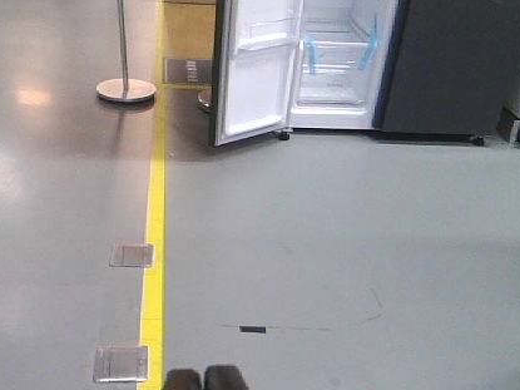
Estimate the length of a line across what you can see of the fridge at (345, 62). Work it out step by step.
Physical span ≈ 118.7 cm
Endpoints: (213, 62), (518, 62)
Span in pixels = 518 − 213 = 305 px
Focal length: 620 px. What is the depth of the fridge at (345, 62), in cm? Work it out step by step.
Distance = focal length × physical span ÷ span in pixels = 620 × 118.7 ÷ 305 = 241.3 cm
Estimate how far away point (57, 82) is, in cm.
298.7
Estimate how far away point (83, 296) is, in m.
1.589
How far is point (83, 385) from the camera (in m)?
1.331
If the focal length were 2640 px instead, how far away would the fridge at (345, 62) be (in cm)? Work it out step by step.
Distance = focal length × physical span ÷ span in pixels = 2640 × 118.7 ÷ 305 = 1027.4 cm
